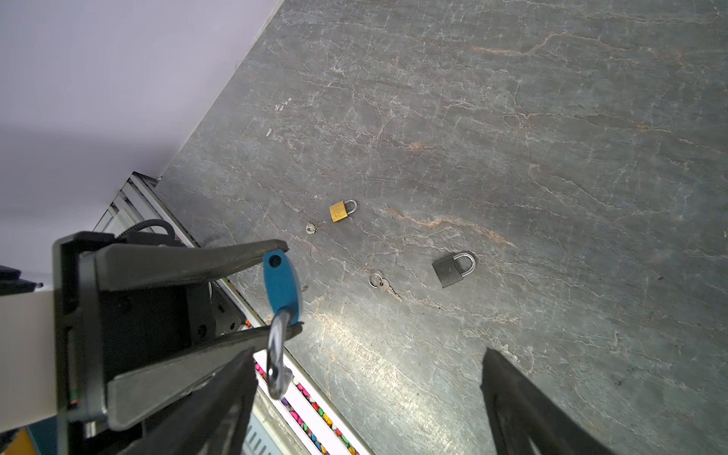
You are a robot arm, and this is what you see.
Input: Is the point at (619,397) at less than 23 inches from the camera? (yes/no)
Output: Yes
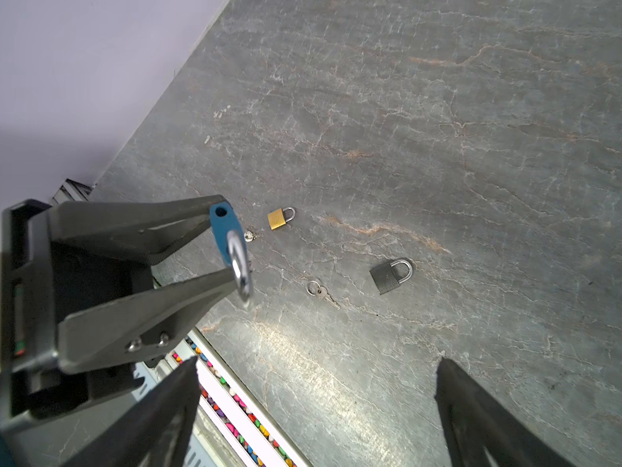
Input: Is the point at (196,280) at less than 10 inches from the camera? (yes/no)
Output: Yes
